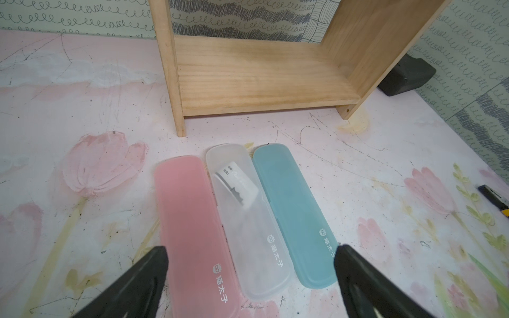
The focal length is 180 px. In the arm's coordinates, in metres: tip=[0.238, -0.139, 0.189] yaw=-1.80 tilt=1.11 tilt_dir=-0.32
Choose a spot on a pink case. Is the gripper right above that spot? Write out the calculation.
Pink case: at (202, 277)
Going straight down, the gripper lands at: (228, 277)
Error right in the picture ≈ -0.032 m
Error up in the picture ≈ 0.001 m
Picture right, in the arm's axes = (cos(yaw), sin(yaw)) = (cos(-1.80), sin(-1.80)) = (-0.227, -0.974)
Picture up, in the arm's axes = (-sin(yaw), cos(yaw)) = (0.974, -0.227)
Move = error right * picture right + error up * picture up = -0.032 * (-0.227, -0.974) + 0.001 * (0.974, -0.227) = (0.008, 0.031) m
Target = tip + move = (0.238, -0.139) + (0.008, 0.031) = (0.246, -0.108) m
Length of the move = sqrt(0.008^2 + 0.031^2) = 0.032 m
Lined up (within 0.02 m)? 0.032 >= 0.02, so no
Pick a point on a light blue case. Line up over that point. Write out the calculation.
Light blue case: at (311, 243)
Going straight down, the gripper lands at: (228, 277)
Error right in the picture ≈ 0.117 m
Error up in the picture ≈ 0.040 m
Picture right, in the arm's axes = (cos(yaw), sin(yaw)) = (cos(-1.80), sin(-1.80)) = (-0.227, -0.974)
Picture up, in the arm's axes = (-sin(yaw), cos(yaw)) = (0.974, -0.227)
Move = error right * picture right + error up * picture up = 0.117 * (-0.227, -0.974) + 0.040 * (0.974, -0.227) = (0.012, -0.123) m
Target = tip + move = (0.238, -0.139) + (0.012, -0.123) = (0.250, -0.262) m
Length of the move = sqrt(0.012^2 + (-0.123)^2) = 0.124 m
Lined up before the move (within 0.02 m)? 0.124 >= 0.02, so no
